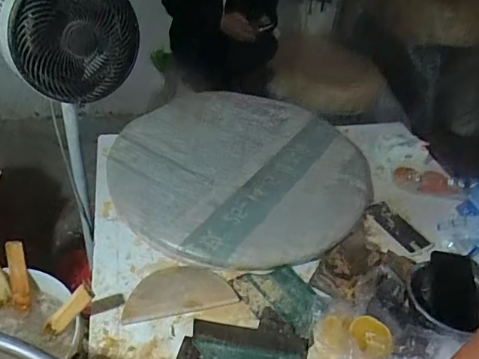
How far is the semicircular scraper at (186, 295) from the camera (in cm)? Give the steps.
Edge pixels: (120, 319), (239, 297)
True span across the line of sight ≈ 23.1 cm
Span in pixels = √((239 − 120)² + (319 − 297)²) = 121 px
Focal length ≈ 430 px
Depth = focal length × true span / span in pixels = 430 × 23.1 / 121 = 82.1 cm
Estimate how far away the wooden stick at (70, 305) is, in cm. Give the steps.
Edge pixels: (90, 287), (50, 331)
True span across the line of sight ≈ 10.3 cm
Span in pixels = √((90 − 50)² + (331 − 287)²) = 59 px
Depth = focal length × true span / span in pixels = 430 × 10.3 / 59 = 75.1 cm
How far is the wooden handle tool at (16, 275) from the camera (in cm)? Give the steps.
Edge pixels: (13, 240), (23, 309)
True span across the line of sight ≈ 13.1 cm
Span in pixels = √((23 − 13)² + (309 − 240)²) = 70 px
Depth = focal length × true span / span in pixels = 430 × 13.1 / 70 = 80.5 cm
